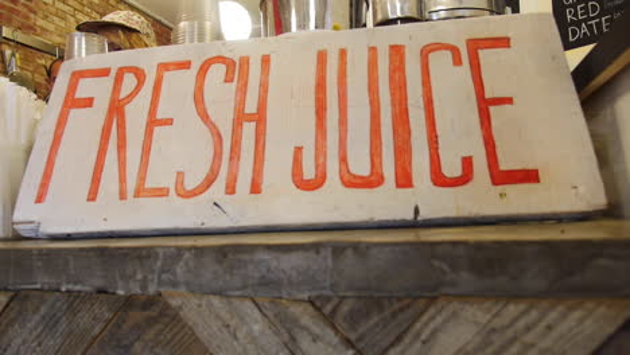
Q1. i need the depth for the wood plank @ 292,127
I need it in mm. Number only.
A1. 896

Q2. If I'm looking through this camera, how far away is the surface at 187,78, in mm? Number only.
A2. 982

Q3. Determine whether the surface at 286,168 or the surface at 97,71 is closer to the camera.
A3. surface at 286,168

Q4. camera to the surface at 527,96 distance pls
I need it in mm. Number only.
A4. 862

Q5. Please give distance of the surface at 527,96 from the wood plank @ 292,127. I need it in mm. Number only.
A5. 408

Q6. How far does the surface at 97,71 sit from the surface at 286,168, in mm? Number only.
A6. 471

